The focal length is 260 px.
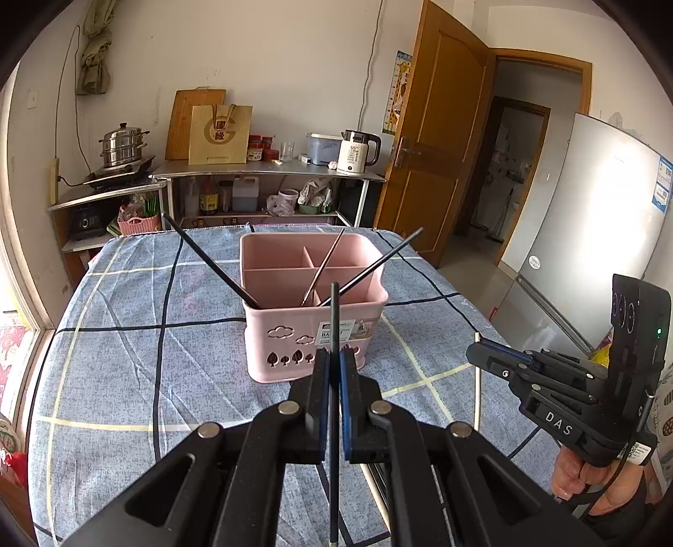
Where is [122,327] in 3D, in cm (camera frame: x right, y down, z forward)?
(-30.1, 5.4, 27.9)

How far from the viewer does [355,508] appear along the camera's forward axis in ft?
0.575

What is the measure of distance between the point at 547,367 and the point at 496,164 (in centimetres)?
374.4

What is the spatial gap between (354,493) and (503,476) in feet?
0.670

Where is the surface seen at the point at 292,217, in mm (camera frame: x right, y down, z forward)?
(-247, -445, 1544)

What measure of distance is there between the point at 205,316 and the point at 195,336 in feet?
0.135

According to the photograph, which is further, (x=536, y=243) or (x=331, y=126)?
(x=331, y=126)

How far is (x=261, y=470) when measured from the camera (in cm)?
5.4

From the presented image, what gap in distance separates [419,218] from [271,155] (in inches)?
40.67

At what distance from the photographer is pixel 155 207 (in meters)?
0.977

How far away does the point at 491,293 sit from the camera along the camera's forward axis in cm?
202.6

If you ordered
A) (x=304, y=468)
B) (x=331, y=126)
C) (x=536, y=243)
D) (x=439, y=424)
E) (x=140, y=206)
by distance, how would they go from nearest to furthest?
(x=304, y=468)
(x=439, y=424)
(x=536, y=243)
(x=140, y=206)
(x=331, y=126)

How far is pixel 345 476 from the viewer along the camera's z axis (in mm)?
203

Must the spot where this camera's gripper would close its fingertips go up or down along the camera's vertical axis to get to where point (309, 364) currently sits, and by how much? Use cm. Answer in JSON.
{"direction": "down", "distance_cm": 5.0}

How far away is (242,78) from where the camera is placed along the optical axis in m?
1.058

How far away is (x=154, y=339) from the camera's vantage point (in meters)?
0.281

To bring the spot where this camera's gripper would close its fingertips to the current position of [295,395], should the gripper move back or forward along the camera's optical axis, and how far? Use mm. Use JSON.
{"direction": "back", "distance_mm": 42}

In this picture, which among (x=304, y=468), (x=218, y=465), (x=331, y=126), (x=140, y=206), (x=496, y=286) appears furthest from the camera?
(x=496, y=286)

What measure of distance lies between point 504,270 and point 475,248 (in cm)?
51.0

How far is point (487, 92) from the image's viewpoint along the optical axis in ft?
3.880

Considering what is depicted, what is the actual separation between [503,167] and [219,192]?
3605mm

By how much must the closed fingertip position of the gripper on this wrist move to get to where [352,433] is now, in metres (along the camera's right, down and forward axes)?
(0.006, 0.009, -0.060)

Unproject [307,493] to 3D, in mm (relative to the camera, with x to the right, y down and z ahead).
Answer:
(-23, 187, 183)

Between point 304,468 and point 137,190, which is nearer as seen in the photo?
point 304,468

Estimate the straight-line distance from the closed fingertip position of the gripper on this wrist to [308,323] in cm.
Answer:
11.7

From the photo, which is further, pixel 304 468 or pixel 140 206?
pixel 140 206

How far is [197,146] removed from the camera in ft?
3.307
